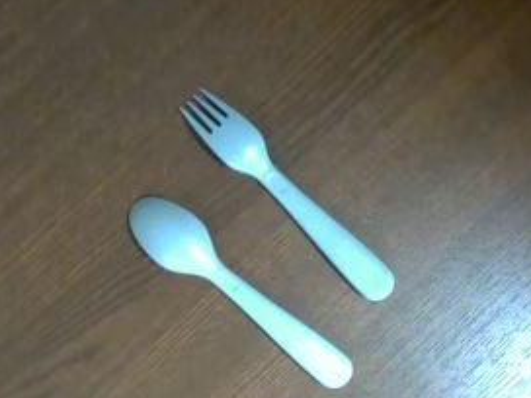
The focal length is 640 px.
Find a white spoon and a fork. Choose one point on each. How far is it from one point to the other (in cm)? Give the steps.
White spoon: at (170, 233), depth: about 35.3 cm
Fork: at (223, 129), depth: about 35.1 cm
Gap across the image: about 6.4 cm
Depth gap = 35.3 - 35.1 = 0.2 cm
Total distance = sqrt(gap across the image^2 + depth gap^2) = sqrt(6.4^2 + 0.2^2) = 6.4 cm
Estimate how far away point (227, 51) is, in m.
0.355
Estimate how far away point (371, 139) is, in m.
0.369
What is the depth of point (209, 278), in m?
0.363
